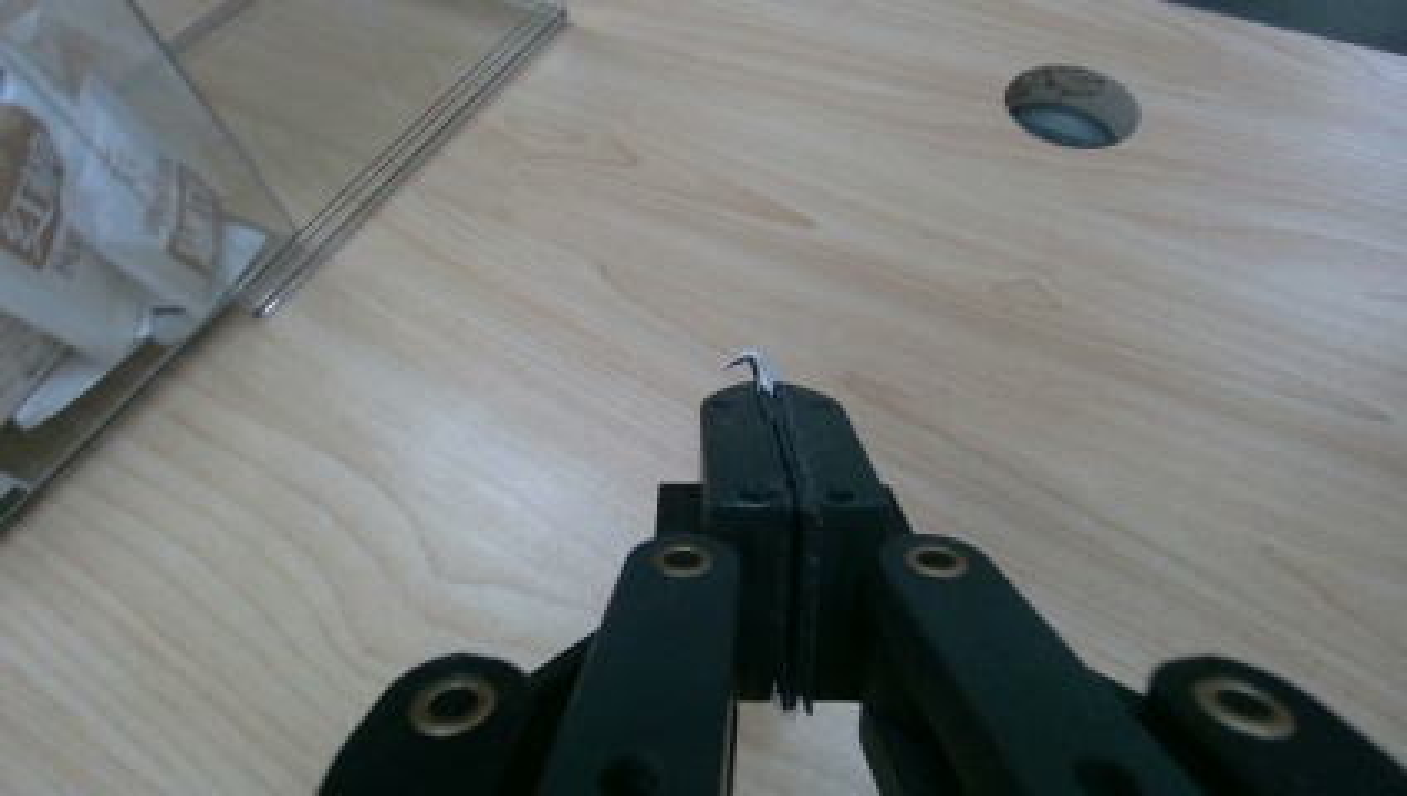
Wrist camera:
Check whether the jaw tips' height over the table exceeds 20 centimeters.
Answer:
no
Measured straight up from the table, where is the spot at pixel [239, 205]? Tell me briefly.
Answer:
Its height is 1.6 centimeters.
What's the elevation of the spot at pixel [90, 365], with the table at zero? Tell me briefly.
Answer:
It's 2.2 centimeters up.
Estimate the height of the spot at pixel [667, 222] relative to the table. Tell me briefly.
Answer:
Its height is 0.0 centimeters.
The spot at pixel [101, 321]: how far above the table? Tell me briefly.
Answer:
Its height is 3.0 centimeters.
